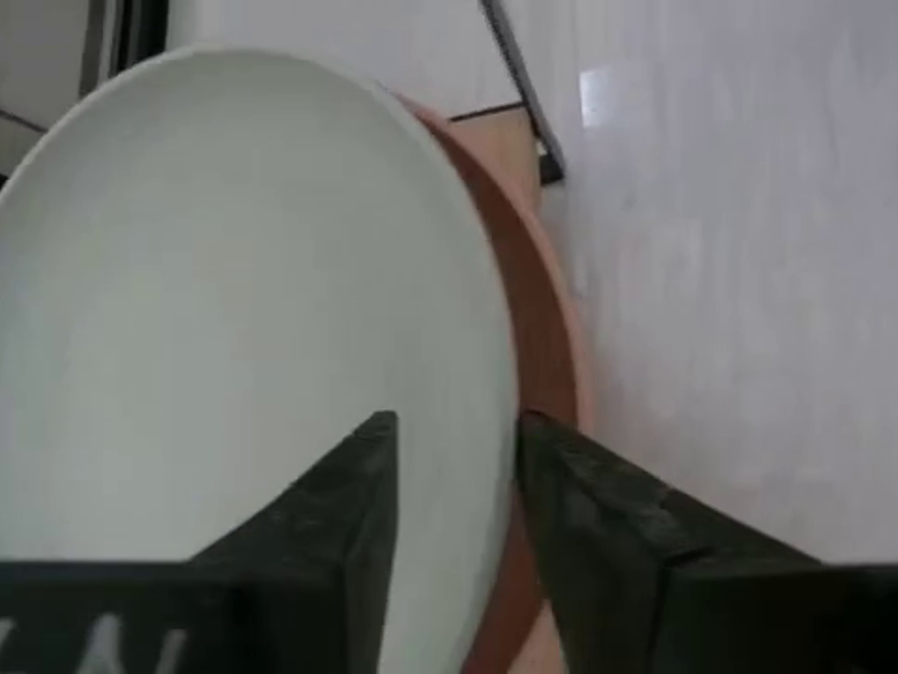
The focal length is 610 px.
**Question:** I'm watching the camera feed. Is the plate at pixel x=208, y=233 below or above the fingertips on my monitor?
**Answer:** above

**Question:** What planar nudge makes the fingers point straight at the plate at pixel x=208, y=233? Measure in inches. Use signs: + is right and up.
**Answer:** [-2.5, 1.1]

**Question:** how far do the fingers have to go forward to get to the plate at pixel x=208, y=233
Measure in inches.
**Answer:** 2.7

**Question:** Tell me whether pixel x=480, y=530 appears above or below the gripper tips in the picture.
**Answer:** below

